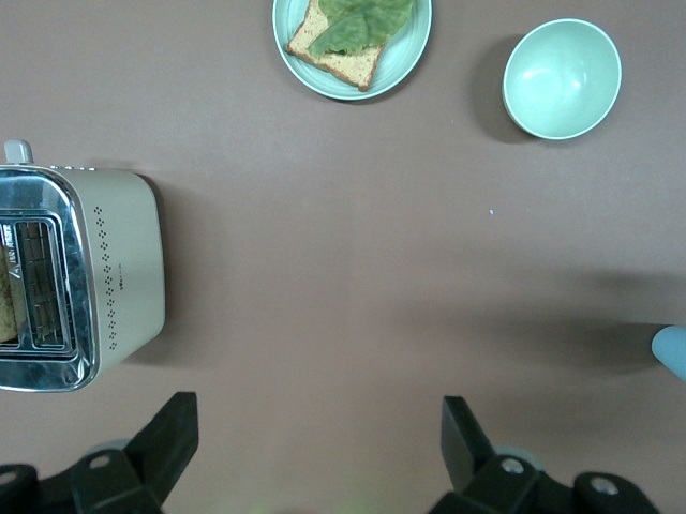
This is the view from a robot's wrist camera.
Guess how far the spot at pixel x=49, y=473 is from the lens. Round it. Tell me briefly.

Around 27 inches.

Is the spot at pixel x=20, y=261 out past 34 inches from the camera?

nope

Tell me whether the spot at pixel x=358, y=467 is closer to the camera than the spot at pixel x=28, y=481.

nope

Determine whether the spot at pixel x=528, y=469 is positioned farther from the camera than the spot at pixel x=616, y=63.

nope

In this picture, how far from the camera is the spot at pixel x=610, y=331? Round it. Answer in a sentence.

I'd estimate 23 inches.

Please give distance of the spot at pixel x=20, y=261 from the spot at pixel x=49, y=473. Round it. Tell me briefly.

Around 18 inches.

